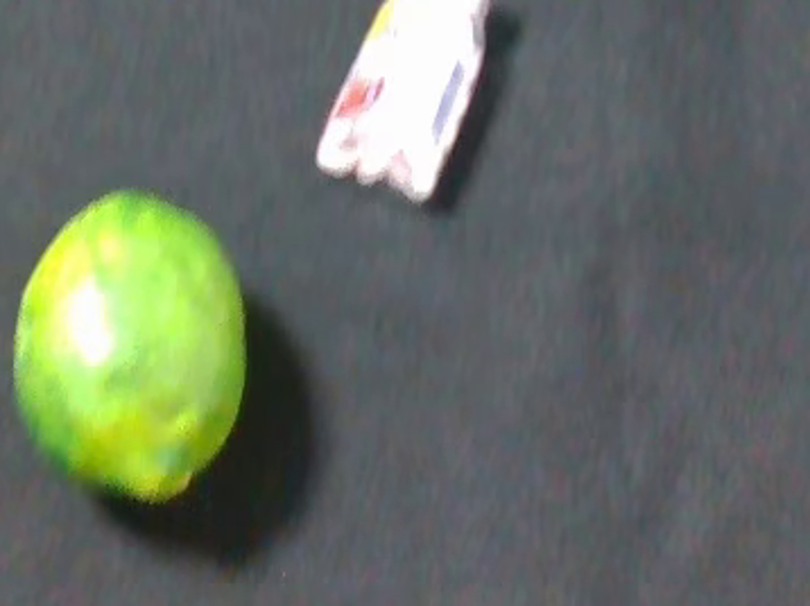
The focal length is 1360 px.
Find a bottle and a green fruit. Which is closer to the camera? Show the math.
Bottle: at (406, 96), depth ~ 42.6 cm
Green fruit: at (127, 326), depth ~ 35.7 cm
Depths: 35.7 < 42.6
Answer: green fruit
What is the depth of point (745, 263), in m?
0.434
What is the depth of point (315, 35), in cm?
47.8
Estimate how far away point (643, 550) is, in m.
0.386
